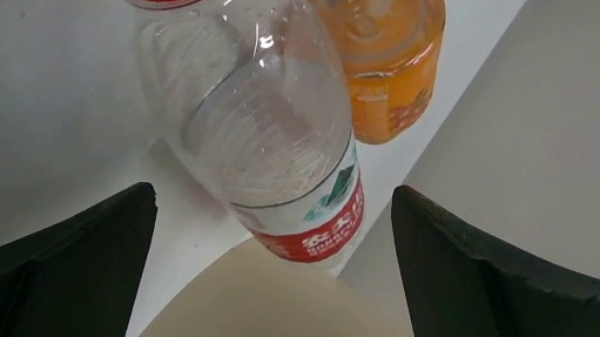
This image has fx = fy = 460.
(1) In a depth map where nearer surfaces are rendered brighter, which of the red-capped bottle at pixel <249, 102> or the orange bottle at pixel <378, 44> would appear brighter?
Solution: the red-capped bottle
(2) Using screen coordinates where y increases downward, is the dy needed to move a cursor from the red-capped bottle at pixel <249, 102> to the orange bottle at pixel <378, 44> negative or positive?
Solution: negative
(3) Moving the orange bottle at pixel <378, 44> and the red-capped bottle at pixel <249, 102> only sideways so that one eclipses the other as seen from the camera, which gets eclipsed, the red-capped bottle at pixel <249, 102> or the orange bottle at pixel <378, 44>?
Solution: the orange bottle
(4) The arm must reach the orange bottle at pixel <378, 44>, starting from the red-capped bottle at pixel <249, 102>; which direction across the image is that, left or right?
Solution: right
